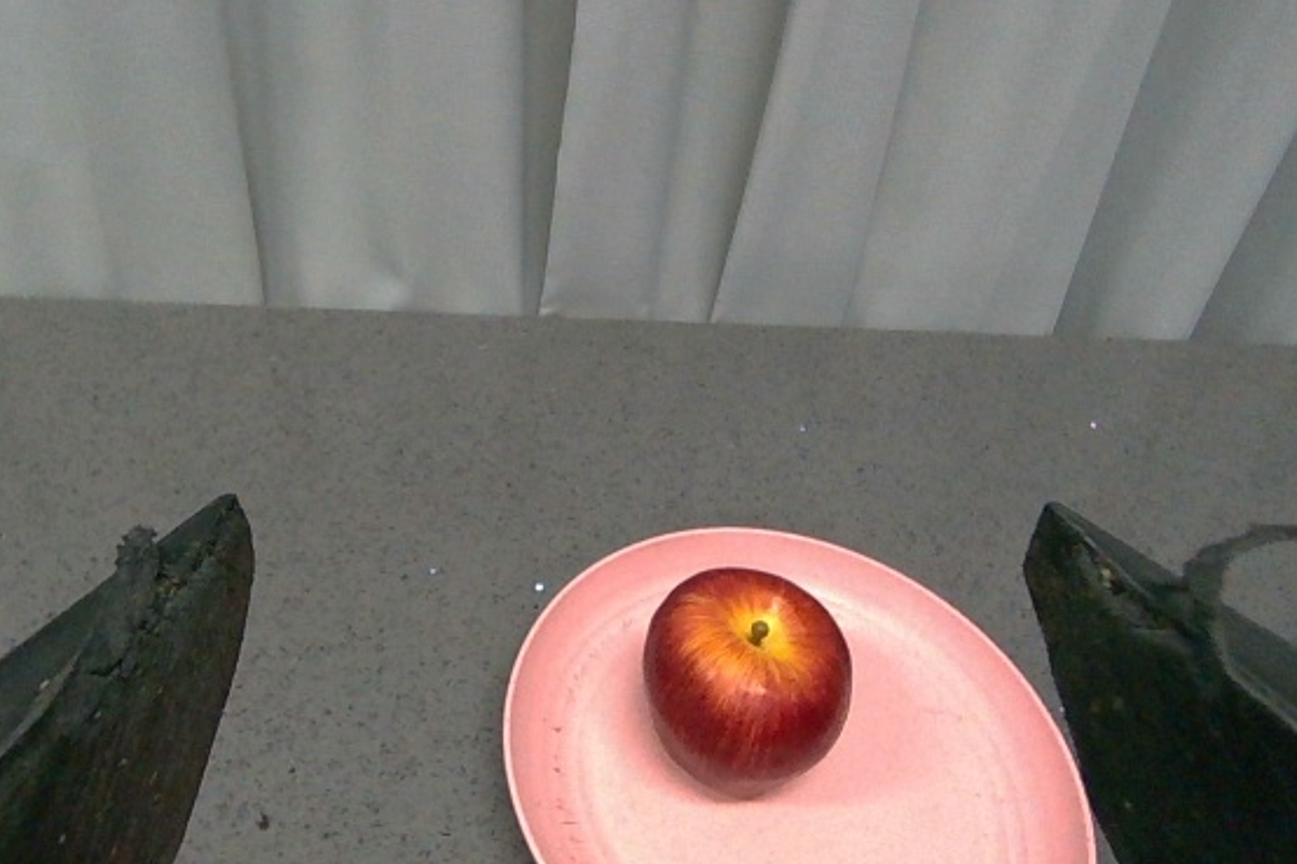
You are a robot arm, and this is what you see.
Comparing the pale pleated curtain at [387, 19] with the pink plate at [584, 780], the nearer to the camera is the pink plate.
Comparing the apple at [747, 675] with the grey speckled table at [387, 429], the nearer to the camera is the apple.
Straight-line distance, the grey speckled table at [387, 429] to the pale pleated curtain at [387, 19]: 9.9 in.
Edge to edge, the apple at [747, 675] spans 3.1 in.
